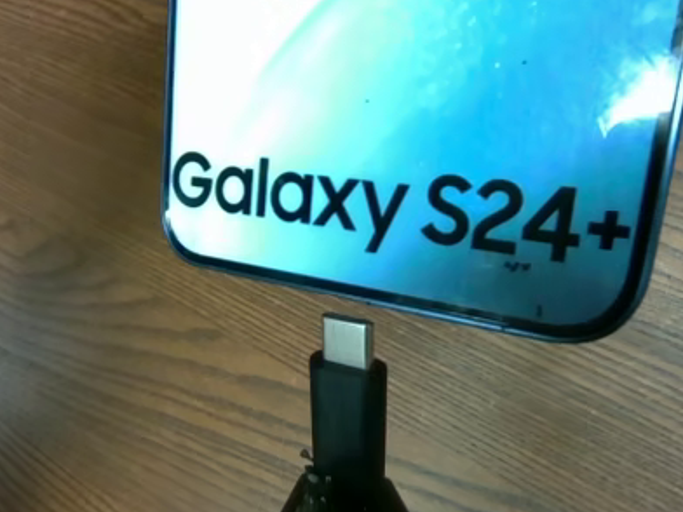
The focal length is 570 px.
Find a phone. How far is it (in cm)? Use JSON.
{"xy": [422, 134], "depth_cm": 7.4}
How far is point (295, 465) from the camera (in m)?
0.289
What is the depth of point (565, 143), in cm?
6.6
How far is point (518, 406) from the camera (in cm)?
25.4
